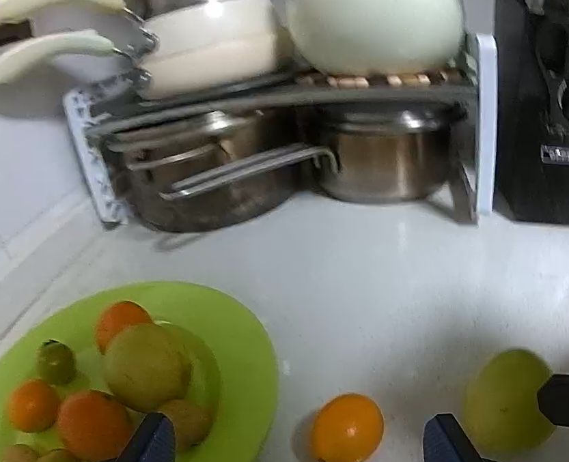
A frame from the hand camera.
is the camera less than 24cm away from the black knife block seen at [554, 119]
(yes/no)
No.
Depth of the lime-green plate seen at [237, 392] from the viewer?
About 21.2cm.
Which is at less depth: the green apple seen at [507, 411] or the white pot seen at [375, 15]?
The green apple is closer to the camera.
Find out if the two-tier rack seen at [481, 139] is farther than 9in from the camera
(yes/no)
Yes.
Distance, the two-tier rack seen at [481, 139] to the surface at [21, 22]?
About 52.4cm apart.
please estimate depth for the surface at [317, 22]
Estimated at 31.1cm.
